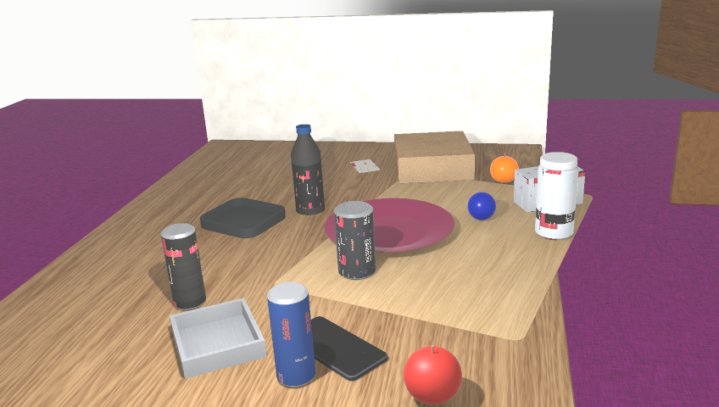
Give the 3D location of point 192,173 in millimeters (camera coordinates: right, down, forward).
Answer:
(-419, -76, 1707)

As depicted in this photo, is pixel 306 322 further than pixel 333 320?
No

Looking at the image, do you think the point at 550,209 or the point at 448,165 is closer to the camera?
the point at 550,209

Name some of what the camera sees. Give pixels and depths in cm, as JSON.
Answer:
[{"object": "can", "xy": [183, 266], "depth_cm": 106.3}, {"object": "plate", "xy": [404, 224], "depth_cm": 135.0}, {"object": "tray", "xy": [242, 217], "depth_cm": 142.6}]

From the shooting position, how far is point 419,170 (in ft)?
5.10

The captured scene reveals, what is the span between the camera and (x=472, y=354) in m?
0.95

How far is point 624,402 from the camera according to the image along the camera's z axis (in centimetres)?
215.5

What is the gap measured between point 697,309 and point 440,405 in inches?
84.31

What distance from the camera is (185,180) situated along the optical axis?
5.458ft

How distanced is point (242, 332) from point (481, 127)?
1.00 meters

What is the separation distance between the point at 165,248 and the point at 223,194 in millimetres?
513

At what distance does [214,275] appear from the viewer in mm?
1200

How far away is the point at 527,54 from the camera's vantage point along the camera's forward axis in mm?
1699

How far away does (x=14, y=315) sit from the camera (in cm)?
110.9

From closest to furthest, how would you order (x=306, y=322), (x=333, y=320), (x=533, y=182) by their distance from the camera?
1. (x=306, y=322)
2. (x=333, y=320)
3. (x=533, y=182)

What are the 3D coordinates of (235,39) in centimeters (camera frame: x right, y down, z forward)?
(-33.6, -44.4, 183.7)

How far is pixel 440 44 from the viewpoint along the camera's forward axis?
1732mm

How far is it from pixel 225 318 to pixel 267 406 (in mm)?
229
